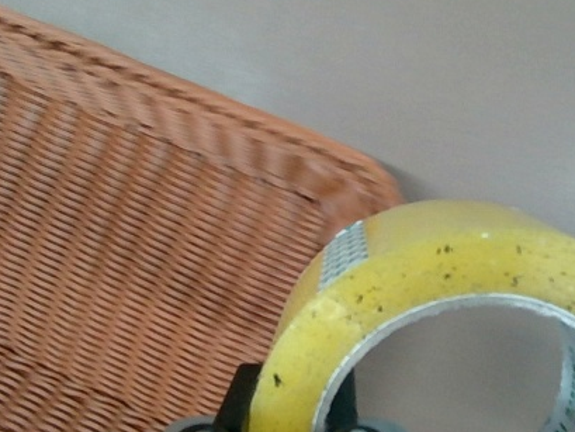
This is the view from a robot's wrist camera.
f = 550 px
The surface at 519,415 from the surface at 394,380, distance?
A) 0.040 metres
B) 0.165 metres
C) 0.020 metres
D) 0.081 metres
D
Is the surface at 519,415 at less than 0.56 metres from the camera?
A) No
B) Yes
B
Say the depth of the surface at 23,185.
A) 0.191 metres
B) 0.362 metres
B
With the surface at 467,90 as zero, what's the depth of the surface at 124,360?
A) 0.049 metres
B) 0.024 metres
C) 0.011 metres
A
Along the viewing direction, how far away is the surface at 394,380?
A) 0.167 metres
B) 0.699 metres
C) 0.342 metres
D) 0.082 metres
C
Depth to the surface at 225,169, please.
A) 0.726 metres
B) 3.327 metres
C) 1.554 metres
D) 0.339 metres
D
